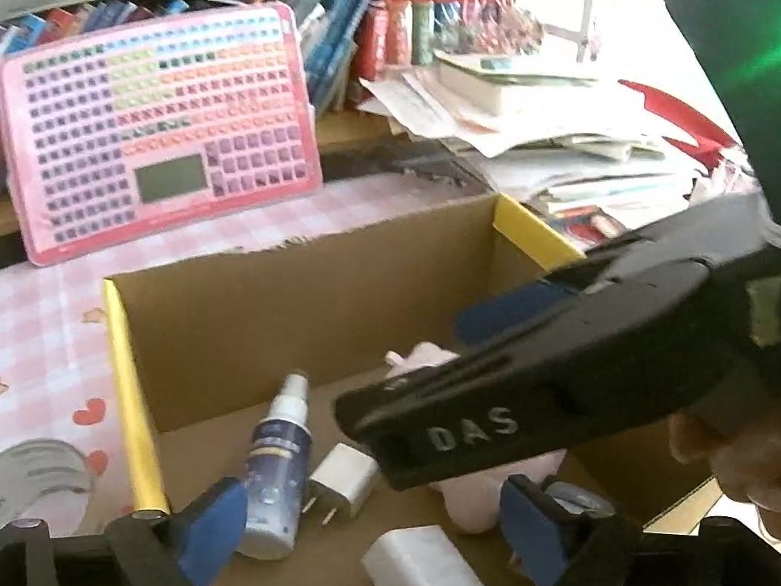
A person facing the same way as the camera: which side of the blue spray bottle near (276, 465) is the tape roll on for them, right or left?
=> Left.
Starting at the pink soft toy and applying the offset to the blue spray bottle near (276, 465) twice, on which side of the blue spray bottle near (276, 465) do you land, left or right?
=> Left.
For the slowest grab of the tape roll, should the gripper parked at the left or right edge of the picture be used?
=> Right.
